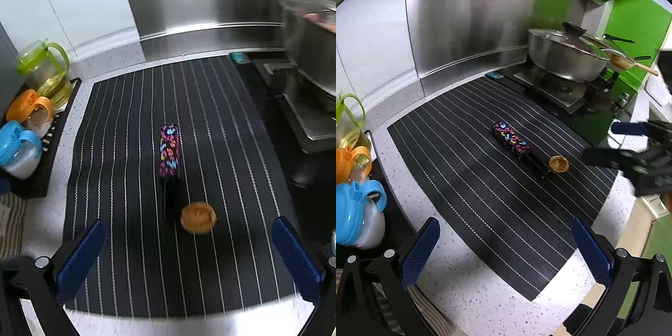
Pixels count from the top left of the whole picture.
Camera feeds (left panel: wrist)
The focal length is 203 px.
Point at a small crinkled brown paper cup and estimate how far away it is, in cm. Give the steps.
Position in the image: (199, 217)
Edge pixels: (181, 223), (215, 213)
Size in pixels = sqrt((215 - 181)**2 + (223 - 213)**2) = 35 px
Actual size ~ 3.8 cm
Distance = focal length * actual size / size in pixels = 203 * 3.8 / 35 = 22.0 cm
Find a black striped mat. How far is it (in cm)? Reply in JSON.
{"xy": [128, 246], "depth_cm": 21.9}
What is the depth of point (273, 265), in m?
0.19
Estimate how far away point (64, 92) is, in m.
0.37
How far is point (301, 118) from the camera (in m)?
0.26
